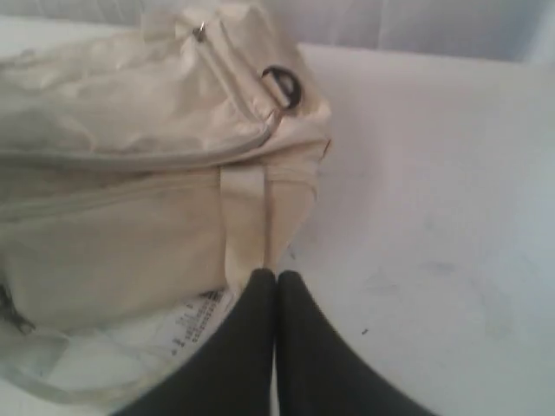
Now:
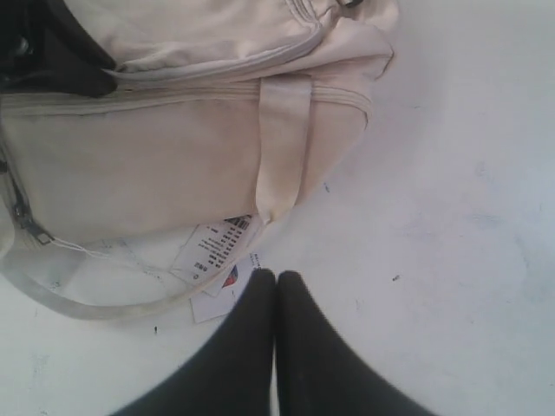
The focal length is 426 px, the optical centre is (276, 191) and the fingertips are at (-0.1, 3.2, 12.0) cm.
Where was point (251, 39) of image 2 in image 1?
[209, 137]
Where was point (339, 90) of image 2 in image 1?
[288, 171]
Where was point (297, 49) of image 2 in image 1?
[250, 143]
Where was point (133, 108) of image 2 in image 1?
[106, 199]
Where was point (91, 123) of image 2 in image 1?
[69, 219]
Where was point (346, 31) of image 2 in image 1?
[289, 127]
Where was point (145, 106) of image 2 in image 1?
[117, 196]
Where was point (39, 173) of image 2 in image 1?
[22, 269]
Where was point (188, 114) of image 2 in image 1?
[157, 202]
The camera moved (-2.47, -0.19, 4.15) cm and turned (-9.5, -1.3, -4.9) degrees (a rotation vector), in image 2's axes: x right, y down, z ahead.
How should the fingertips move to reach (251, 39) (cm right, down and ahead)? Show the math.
Same point in image 1: (209, 137)
Lens distortion: small
Without the rotation = (209, 137) rotated by (9.5, 1.3, 4.9) degrees = (225, 58)
Disparity in x = 225 - 251 = -26 px
Pixels from centre = 225 - 276 = -51 px
Depth = (focal length * move right - pixels from centre * move ahead) / disparity = (426 * (-2.47) - (-51) * 4.15) / (-26) = (-1052.22 - (-211.65)) / (-26) = -840.57 / (-26) = 32.3 cm
Right of the camera = (x - centre x) * depth / focal length = (251 - 276) * 32.3 / 426 = -1.9 cm
Down from the camera = (y - centre y) * depth / focal length = (39 - 191) * 32.3 / 426 = -11.5 cm
From the fingertips = (right, down, depth) - fingertips = (-1.9, -11.5, 32.3) - (-0.1, 3.2, 12.0) = (-1.8, -14.7, 20.3) cm
Between the fingers? no
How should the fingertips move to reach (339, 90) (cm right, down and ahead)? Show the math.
Same point in image 1: (288, 171)
Lens distortion: small
Without the rotation = (288, 171) rotated by (9.5, 1.3, 4.9) degrees = (303, 101)
Disparity in x = 303 - 339 = -36 px
Pixels from centre = 303 - 276 = 27 px
Depth = (focal length * move right - pixels from centre * move ahead) / disparity = (426 * (-2.47) - 27 * 4.15) / (-36) = (-1052.22 - 112.05) / (-36) = -1164.27 / (-36) = 32.3 cm
Right of the camera = (x - centre x) * depth / focal length = (339 - 276) * 32.3 / 426 = 4.8 cm
Down from the camera = (y - centre y) * depth / focal length = (90 - 191) * 32.3 / 426 = -7.7 cm
From the fingertips = (right, down, depth) - fingertips = (4.8, -7.7, 32.3) - (-0.1, 3.2, 12.0) = (4.9, -10.9, 20.3) cm
Between the fingers? no
